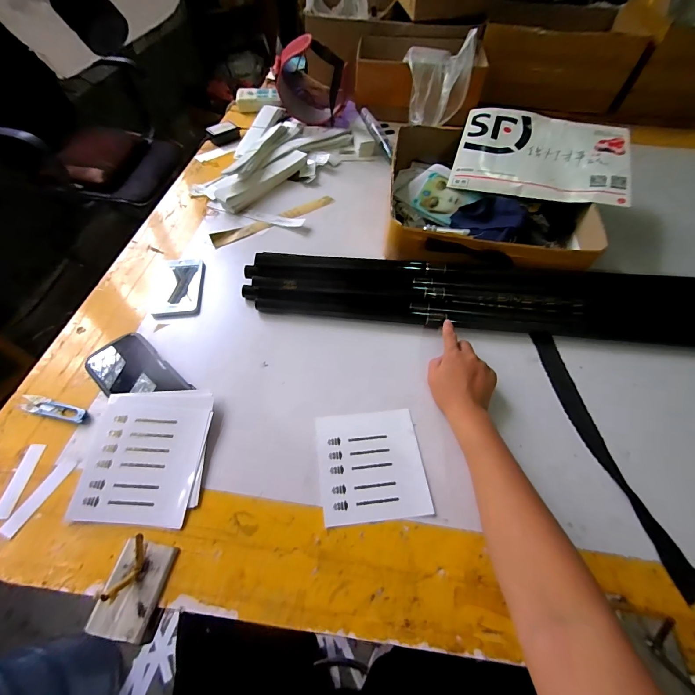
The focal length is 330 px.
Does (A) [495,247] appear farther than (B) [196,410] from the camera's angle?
Yes

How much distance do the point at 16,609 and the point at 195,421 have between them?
96.8 centimetres

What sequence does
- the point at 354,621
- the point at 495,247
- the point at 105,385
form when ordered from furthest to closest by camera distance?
the point at 495,247 > the point at 105,385 > the point at 354,621

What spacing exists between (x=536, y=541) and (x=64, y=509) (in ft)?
1.630

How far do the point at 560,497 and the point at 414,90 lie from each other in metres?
0.896

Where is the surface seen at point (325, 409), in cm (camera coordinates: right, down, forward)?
(-3.1, 8.6, 45.7)

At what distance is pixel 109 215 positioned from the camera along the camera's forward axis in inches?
63.19

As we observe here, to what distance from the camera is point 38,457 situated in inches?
16.01

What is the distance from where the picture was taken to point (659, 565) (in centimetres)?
36.1

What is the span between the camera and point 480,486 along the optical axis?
36.9 cm

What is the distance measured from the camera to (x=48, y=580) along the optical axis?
0.339 meters

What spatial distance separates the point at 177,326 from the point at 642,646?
0.673 m

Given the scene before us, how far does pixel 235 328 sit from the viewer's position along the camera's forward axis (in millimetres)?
527

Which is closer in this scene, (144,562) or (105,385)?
(144,562)

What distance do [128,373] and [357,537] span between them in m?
0.370

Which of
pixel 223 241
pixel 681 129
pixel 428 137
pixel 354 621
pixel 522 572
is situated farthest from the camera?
pixel 681 129

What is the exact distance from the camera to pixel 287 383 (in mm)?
472

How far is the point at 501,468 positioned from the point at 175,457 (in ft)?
1.246

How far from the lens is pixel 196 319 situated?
535 mm

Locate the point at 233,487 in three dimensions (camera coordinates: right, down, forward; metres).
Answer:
(-0.136, 0.167, 0.396)

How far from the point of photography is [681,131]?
1.027m

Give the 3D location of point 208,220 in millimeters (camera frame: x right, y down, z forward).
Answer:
(-275, -252, 659)

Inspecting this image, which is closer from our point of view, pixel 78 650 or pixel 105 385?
pixel 105 385
